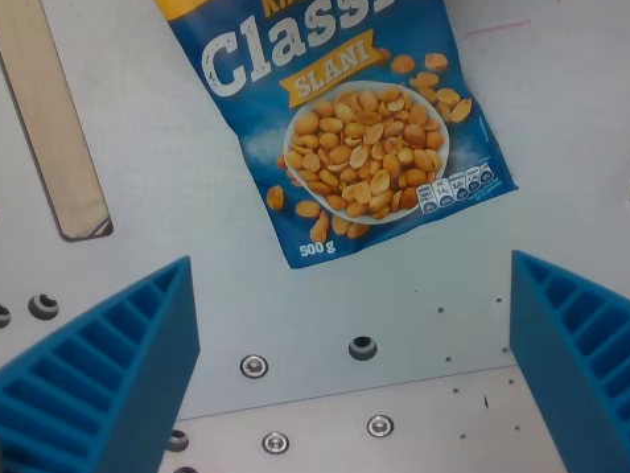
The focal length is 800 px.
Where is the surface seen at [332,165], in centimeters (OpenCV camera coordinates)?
(0.8, -3.2, 35.8)

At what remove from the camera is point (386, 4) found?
12.68 inches

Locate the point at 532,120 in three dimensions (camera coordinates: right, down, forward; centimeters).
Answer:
(9.9, -5.2, 36.0)

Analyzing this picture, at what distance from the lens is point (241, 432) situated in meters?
0.436

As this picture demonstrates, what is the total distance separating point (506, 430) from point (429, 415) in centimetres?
4.3

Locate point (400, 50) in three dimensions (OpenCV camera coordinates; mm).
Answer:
(35, -77, 329)

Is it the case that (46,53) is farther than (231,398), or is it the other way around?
(231,398)

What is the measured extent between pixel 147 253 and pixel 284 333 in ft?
0.261

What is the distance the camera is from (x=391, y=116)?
1.136 ft

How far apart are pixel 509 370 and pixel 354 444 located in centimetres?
9.3

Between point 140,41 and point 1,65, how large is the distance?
61 millimetres

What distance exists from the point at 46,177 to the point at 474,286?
0.688ft

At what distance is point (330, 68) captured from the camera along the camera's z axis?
1.099 ft

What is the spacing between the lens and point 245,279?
39.6 cm

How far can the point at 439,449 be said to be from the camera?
0.439m

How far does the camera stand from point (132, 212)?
1.249ft

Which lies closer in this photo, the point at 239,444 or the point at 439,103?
the point at 439,103

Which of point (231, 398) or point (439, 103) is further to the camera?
point (231, 398)

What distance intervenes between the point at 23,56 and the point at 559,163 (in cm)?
24.2

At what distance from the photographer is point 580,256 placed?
0.387 metres

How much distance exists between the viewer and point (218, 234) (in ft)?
1.266
